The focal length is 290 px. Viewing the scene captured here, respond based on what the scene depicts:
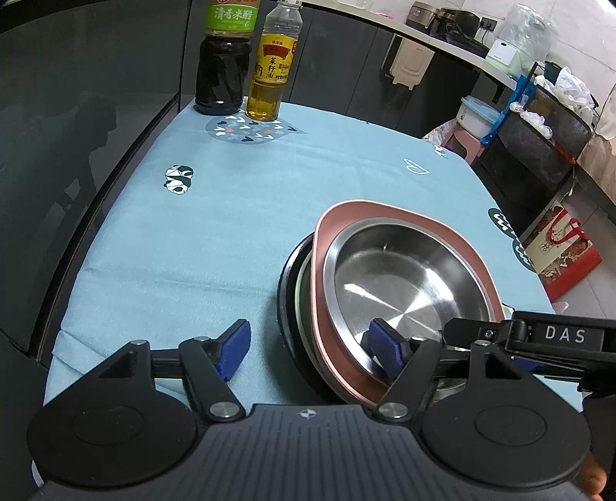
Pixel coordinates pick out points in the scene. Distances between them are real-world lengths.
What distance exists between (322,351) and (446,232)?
0.420ft

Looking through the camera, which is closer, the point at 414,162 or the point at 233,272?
the point at 233,272

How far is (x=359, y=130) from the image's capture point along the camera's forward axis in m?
0.459

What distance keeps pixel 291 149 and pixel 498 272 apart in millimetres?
317

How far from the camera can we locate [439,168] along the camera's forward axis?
463 millimetres

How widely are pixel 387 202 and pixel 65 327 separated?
1.148 ft

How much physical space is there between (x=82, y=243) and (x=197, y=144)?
21.0 cm

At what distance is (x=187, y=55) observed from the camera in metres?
0.567

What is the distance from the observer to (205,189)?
0.894 ft

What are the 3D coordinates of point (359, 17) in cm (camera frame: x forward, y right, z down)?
(102.2, 25.2, -116.5)

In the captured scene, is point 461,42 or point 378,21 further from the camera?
point 378,21

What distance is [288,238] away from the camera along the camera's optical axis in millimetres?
258

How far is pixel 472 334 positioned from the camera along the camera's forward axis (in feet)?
0.416

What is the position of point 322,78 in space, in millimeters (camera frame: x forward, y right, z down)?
(1291, 78, -934)

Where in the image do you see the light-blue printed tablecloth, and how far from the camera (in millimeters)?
(231, 231), 246 millimeters

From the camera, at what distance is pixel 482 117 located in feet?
3.005

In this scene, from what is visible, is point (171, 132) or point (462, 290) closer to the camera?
point (462, 290)

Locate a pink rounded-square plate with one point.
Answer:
(327, 231)

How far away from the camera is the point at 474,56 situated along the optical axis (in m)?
0.794
